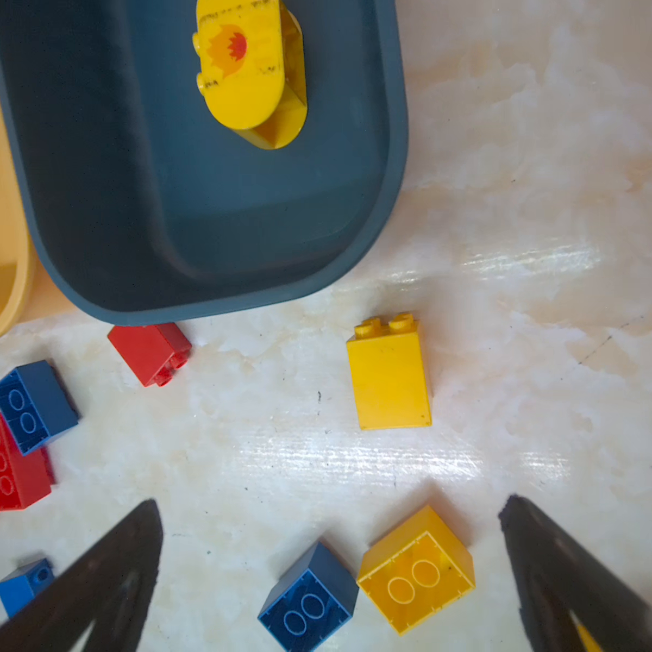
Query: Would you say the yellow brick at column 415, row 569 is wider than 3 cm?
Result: yes
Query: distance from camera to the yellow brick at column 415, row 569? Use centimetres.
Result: 17.6 cm
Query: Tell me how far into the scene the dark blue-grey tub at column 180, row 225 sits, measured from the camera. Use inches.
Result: 8.2 in
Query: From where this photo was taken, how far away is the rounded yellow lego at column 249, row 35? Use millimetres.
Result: 152 mm
